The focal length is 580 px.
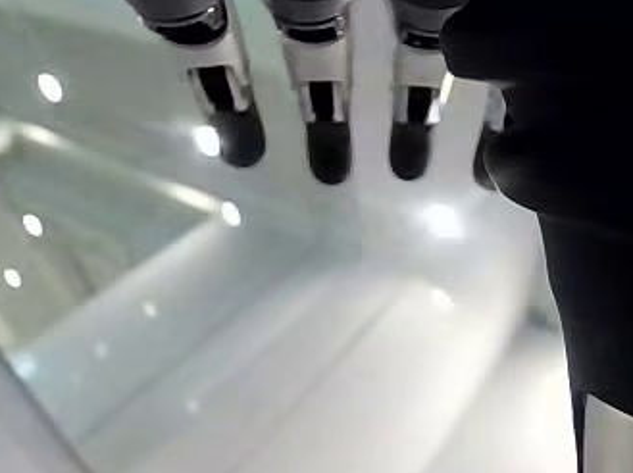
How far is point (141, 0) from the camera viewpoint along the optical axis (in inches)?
4.09

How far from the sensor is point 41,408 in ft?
2.307

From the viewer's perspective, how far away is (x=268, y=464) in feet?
3.905

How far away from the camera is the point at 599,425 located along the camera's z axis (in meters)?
0.059

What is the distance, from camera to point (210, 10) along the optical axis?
11.0cm

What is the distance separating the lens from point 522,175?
0.185 feet

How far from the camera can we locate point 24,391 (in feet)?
2.237

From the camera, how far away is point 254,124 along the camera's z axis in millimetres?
164
